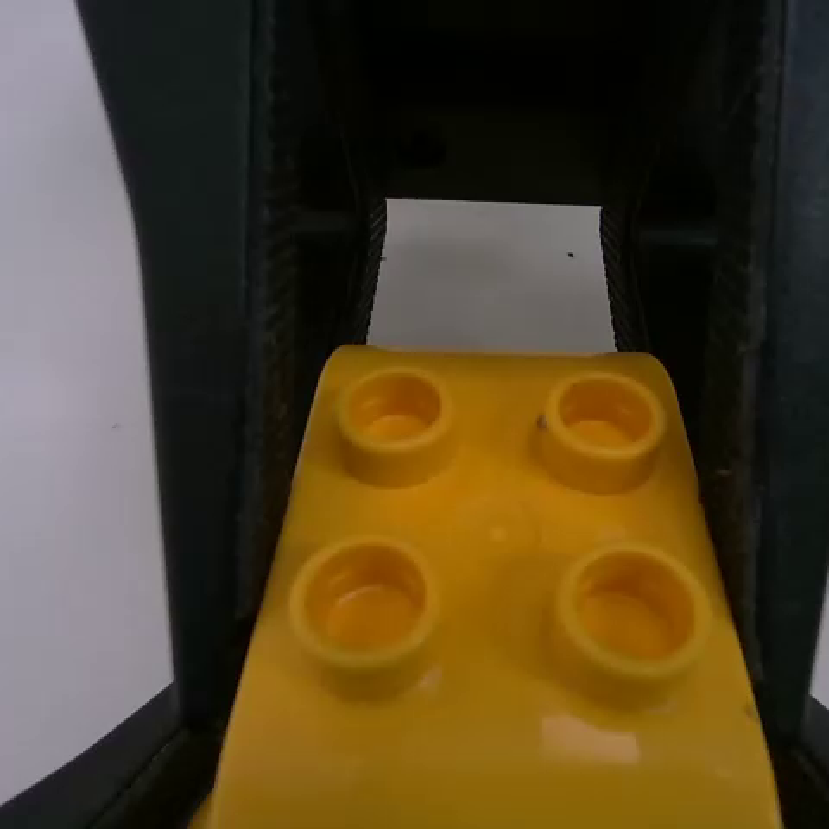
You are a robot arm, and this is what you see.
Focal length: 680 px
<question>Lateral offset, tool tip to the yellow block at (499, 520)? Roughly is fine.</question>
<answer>Roughly 2mm right.</answer>
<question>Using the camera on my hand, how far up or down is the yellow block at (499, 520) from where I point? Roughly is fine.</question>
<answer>41mm up relative to the gripper axis.</answer>
